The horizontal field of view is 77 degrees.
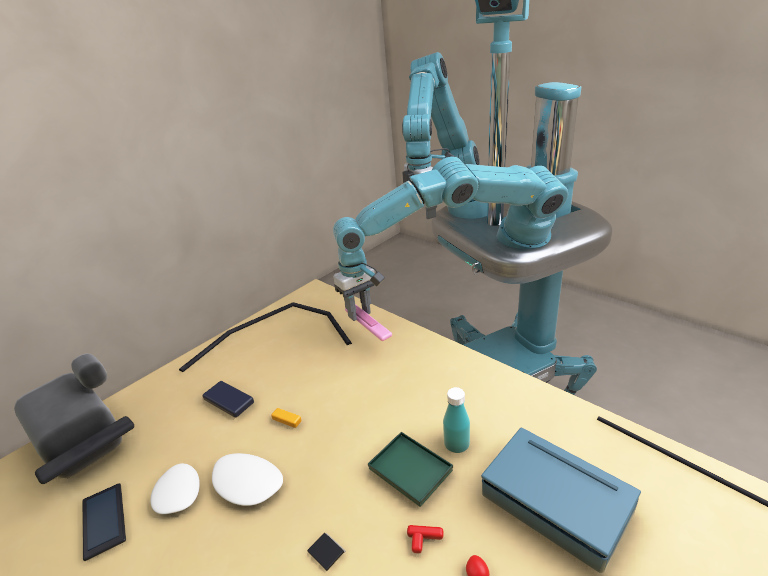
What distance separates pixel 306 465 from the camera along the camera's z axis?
95.9cm

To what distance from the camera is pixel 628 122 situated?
2163 mm

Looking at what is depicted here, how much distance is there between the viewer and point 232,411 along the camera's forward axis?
107.9 cm

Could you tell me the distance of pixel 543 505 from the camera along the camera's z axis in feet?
2.554

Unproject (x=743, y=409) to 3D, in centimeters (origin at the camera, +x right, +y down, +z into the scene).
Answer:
(142.4, 48.1, 189.7)

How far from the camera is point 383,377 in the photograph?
1.154 metres

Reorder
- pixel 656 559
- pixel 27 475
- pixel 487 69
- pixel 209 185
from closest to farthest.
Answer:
pixel 656 559, pixel 27 475, pixel 209 185, pixel 487 69

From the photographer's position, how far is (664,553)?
75.5 cm

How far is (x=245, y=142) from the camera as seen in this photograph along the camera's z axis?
2.406 metres

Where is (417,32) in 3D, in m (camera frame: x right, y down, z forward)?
(0.188, -1.436, 2.691)

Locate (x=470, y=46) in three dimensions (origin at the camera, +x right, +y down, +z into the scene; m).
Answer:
(0.454, -1.267, 2.514)

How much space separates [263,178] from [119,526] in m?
1.963

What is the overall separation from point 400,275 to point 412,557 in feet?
7.521

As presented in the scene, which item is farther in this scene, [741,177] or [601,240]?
[741,177]

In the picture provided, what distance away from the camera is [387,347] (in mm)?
1249

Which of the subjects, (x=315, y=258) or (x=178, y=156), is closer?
(x=178, y=156)

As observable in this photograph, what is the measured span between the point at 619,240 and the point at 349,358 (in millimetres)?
1817

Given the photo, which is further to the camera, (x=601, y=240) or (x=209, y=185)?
(x=209, y=185)

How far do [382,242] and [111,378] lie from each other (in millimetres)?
1886

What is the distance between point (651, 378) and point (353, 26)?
2.359 metres

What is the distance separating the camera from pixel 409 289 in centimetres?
287.0

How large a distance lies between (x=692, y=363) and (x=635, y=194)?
81.5cm

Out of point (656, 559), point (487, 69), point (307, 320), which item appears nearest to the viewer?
point (656, 559)
